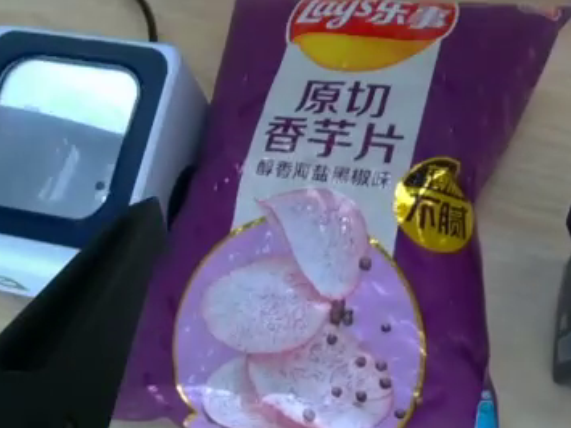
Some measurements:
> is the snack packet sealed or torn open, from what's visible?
Looks sealed and puffed up
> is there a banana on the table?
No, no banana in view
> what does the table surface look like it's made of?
It looks like light-colored wood or a wood-look laminate.
> How far back is the white barcode scanner at column 60, row 156 relative to pixel column 444, row 177, as seen by the camera, in inches? Number only.
1.8
> Need to know if pixel column 213, row 422 is further from the camera than pixel column 502, row 333. Yes or no?
no
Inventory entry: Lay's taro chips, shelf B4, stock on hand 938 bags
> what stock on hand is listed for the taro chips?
The entry lists 938 bags on hand.
